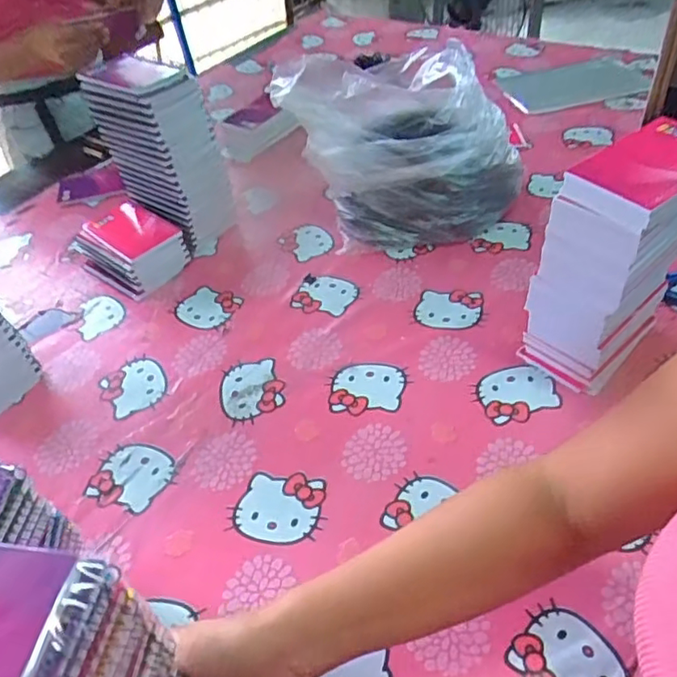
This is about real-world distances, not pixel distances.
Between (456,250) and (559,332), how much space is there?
25.0cm

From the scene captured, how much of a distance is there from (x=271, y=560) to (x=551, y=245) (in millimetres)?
378

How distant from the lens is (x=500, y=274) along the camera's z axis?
750mm

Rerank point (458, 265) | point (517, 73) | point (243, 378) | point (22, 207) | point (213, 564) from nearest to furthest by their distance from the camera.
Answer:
point (213, 564) < point (243, 378) < point (458, 265) < point (22, 207) < point (517, 73)

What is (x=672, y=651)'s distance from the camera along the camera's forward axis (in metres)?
0.24

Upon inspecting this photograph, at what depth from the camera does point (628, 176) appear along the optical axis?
18.77 inches

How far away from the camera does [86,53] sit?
1110mm

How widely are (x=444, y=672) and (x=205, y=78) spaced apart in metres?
1.31

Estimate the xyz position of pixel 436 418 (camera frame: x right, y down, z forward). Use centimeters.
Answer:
(10.1, 8.3, 60.6)

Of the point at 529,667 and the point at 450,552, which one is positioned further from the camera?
the point at 529,667

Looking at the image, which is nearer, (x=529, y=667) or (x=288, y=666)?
(x=288, y=666)

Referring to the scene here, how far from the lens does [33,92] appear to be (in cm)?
123.9

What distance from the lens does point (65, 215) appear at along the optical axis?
3.226 feet

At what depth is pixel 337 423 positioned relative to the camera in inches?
24.41

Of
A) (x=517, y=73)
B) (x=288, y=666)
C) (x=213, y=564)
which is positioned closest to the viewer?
(x=288, y=666)

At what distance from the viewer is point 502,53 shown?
121.7 cm

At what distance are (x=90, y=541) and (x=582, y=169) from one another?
0.55 meters

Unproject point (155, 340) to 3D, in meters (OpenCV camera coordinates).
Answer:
(-0.229, 0.003, 0.734)

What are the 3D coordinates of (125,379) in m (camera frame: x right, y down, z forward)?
(-0.252, 0.048, 0.696)

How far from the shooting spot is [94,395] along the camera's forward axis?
0.69 m

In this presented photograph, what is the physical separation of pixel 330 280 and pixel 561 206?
0.34 metres

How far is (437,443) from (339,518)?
4.83 inches

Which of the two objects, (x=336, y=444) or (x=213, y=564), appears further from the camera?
(x=336, y=444)
